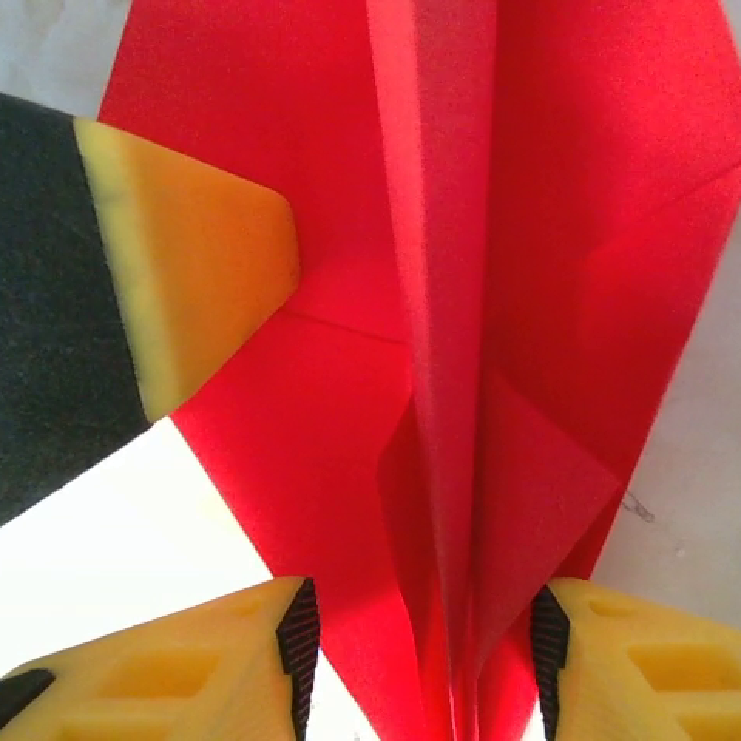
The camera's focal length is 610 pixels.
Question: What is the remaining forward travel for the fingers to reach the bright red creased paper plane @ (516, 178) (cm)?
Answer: 2.1 cm more.

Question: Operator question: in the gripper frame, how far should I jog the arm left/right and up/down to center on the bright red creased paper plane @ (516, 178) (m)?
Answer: You'd move 0.013 m to the right and 0.060 m up.

